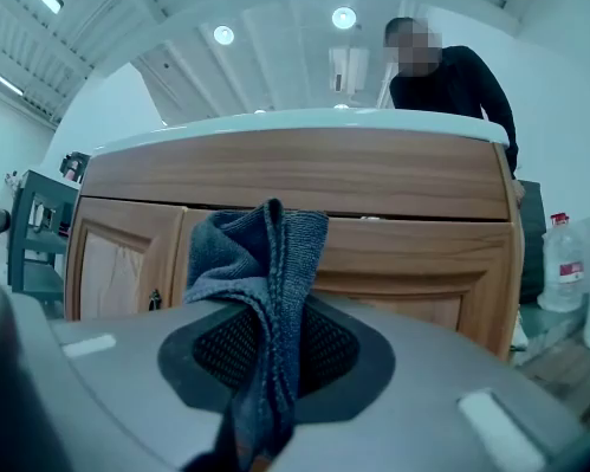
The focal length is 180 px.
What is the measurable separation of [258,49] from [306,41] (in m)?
1.522

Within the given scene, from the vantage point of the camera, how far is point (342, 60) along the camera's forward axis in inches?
129.03

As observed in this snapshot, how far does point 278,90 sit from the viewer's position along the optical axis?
5210 millimetres

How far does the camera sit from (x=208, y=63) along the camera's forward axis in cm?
390.8

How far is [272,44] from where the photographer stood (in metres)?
3.342

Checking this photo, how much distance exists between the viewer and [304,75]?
442.4cm

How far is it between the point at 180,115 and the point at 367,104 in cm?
793.5

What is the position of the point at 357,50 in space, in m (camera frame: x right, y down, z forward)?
(1.706, -4.521, 2.907)

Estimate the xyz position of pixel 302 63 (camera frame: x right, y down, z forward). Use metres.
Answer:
(0.320, -5.272, 3.973)

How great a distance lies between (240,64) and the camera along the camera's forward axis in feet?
13.405

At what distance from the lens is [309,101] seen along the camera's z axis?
5.560 meters

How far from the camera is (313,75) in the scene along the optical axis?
435.4cm

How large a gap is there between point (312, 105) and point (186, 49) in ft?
16.401

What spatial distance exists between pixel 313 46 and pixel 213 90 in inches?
170.99

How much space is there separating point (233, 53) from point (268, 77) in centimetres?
146.7

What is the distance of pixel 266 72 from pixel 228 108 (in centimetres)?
264.5

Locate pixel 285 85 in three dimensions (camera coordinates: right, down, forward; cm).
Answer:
(-26.4, -529.5, 497.3)

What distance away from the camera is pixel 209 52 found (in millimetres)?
3488
